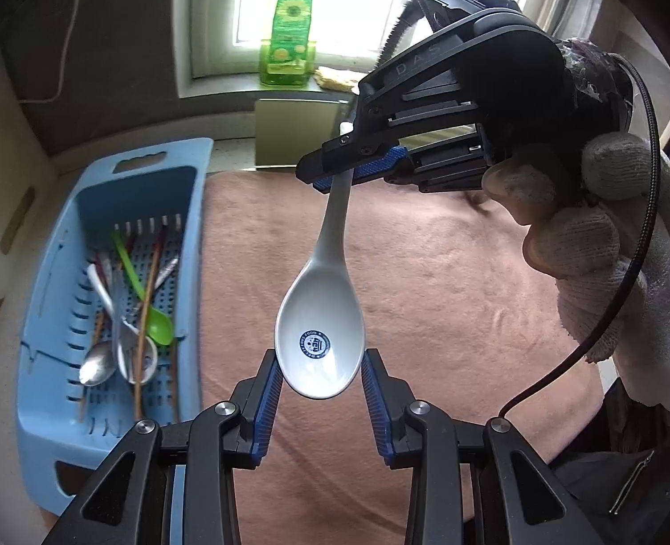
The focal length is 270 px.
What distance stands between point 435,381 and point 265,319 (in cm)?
15.8

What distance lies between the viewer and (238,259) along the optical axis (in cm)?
25.3

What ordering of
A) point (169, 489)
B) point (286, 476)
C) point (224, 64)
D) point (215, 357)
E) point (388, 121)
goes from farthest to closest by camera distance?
point (224, 64) → point (215, 357) → point (286, 476) → point (388, 121) → point (169, 489)

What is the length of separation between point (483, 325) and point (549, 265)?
194mm

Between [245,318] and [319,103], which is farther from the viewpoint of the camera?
[319,103]

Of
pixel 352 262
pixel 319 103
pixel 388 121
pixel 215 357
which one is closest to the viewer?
pixel 388 121

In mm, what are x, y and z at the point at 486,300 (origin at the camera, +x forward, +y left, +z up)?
(279, -174, -30)

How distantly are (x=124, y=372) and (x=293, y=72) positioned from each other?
0.46m

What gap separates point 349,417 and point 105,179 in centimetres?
34.6

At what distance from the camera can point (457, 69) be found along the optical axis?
0.07 m

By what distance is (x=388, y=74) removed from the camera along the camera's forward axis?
0.281ft

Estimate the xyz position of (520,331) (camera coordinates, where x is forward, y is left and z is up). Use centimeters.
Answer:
(26.3, -21.9, -6.5)

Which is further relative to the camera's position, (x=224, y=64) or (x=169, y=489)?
(x=224, y=64)

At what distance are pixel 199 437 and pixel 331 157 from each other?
0.444 ft

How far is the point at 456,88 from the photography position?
80 mm

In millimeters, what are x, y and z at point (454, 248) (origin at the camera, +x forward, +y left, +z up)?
(309, -144, 30)

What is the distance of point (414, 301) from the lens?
257mm

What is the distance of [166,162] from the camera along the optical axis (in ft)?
0.78

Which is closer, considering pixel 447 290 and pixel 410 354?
pixel 410 354

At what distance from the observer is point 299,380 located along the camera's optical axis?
4.36 inches

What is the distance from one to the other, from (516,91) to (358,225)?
22.9 centimetres

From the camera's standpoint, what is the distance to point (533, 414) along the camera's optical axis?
21.1 cm

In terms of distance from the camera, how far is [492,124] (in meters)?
0.09
